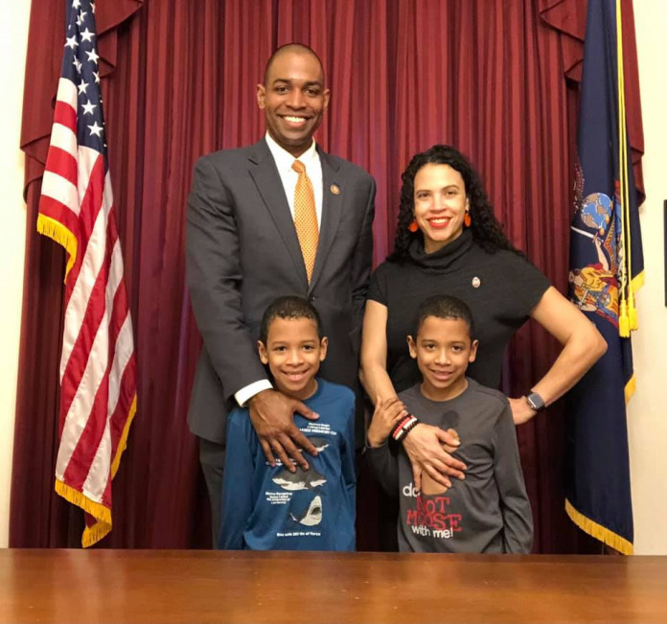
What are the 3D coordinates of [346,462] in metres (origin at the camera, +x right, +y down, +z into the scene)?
(0.04, 0.42, 2.38)

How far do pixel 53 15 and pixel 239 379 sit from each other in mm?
1791

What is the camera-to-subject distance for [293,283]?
8.18ft

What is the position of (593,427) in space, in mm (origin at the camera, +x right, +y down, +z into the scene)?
(914, 404, 2963)

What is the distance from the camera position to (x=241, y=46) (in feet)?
11.0

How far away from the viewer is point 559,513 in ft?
10.7

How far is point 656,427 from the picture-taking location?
3.35 m

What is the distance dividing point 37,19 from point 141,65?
410 millimetres

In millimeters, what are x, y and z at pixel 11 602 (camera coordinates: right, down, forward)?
(-428, 385, 1119)

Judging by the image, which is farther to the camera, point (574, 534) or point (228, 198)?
point (574, 534)

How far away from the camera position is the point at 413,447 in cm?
230

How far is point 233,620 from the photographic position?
1054mm

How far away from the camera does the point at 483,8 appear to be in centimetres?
337

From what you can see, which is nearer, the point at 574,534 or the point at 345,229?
the point at 345,229

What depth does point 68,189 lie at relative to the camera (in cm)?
299

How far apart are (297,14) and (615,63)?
48.9 inches

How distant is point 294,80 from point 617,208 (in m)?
1.29

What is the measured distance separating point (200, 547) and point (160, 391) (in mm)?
613

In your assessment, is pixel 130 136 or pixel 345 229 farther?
pixel 130 136

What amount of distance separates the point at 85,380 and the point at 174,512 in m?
0.62

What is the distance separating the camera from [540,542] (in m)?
3.25
